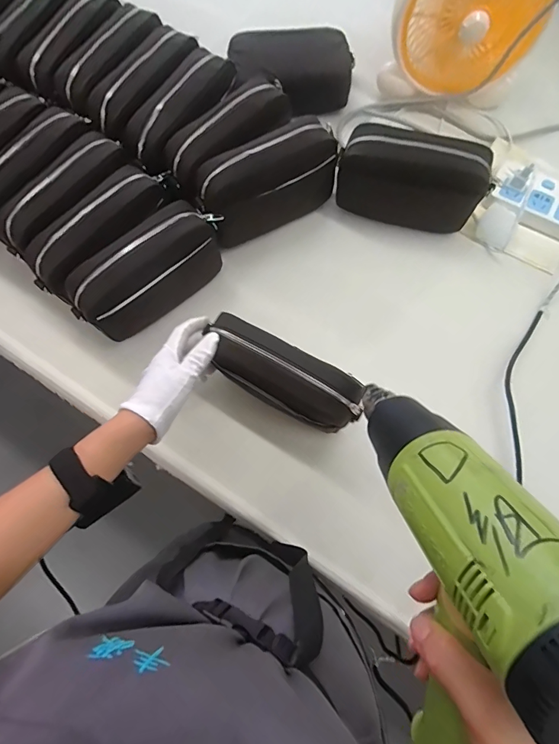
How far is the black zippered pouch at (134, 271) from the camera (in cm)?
53.2
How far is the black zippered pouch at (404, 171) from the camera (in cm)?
56.3
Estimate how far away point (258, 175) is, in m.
0.52
